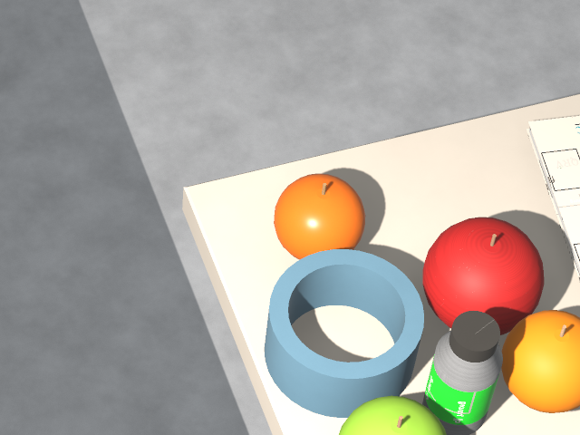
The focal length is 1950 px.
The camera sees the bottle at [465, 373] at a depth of 1.21 m.
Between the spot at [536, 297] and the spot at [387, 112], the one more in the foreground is the spot at [536, 297].
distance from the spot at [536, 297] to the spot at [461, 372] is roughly 0.10 m
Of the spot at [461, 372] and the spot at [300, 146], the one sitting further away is the spot at [300, 146].
